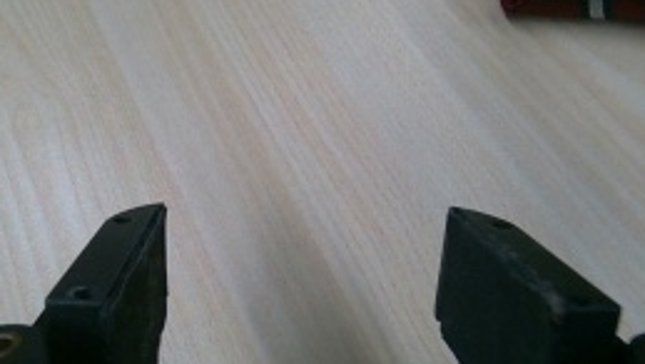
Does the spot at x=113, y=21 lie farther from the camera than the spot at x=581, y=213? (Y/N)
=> Y.
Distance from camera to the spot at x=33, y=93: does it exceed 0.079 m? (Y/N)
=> Y.
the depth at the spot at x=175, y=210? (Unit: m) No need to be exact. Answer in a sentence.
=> It's 0.15 m away.
